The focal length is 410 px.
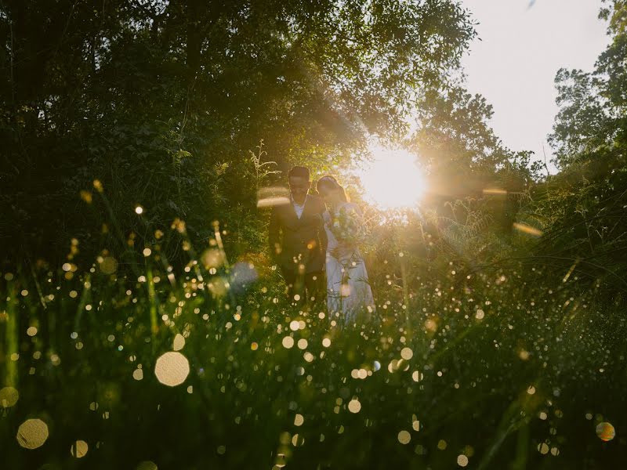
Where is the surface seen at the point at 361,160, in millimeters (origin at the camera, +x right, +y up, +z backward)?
(1595, 2472, -13520)

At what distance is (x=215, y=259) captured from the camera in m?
6.65

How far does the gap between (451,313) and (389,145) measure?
9.75 meters

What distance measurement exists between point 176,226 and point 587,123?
38888 mm

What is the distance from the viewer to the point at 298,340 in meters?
2.61

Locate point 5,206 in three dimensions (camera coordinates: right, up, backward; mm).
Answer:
(-4012, 373, -5353)

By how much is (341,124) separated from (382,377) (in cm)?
1171

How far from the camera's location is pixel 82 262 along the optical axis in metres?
5.66

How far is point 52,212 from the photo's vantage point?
5.77 meters

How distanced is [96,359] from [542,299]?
18.4 feet

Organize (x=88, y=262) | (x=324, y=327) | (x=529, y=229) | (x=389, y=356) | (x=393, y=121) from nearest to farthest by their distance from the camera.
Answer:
(x=389, y=356), (x=324, y=327), (x=88, y=262), (x=529, y=229), (x=393, y=121)

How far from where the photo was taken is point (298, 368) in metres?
2.06

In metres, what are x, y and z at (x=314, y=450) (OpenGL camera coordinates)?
(0.00, -0.75, -1.42)

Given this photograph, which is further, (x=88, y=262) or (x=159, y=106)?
(x=159, y=106)

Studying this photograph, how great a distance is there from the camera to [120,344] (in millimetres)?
2018

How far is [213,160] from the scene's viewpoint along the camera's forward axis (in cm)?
928

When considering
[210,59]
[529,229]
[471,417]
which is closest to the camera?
[471,417]

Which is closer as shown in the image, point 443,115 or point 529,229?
point 529,229

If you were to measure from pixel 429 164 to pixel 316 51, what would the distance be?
80.2 feet

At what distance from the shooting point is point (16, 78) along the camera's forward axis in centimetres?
579

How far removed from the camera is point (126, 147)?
243 inches

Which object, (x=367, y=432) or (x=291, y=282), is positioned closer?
(x=367, y=432)

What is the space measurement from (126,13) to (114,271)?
5.08 meters
